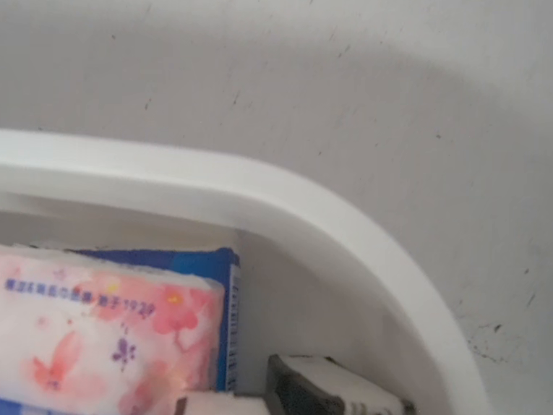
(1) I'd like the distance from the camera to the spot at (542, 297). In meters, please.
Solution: About 0.131 meters.
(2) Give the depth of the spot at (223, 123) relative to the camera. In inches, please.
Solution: About 5.2 inches.
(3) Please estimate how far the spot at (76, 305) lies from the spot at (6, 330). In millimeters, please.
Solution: About 15 millimeters.
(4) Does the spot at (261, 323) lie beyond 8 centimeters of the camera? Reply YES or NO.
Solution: YES.
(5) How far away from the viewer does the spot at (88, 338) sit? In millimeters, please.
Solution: About 85 millimeters.
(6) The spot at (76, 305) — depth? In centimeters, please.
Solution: About 8.6 centimeters.
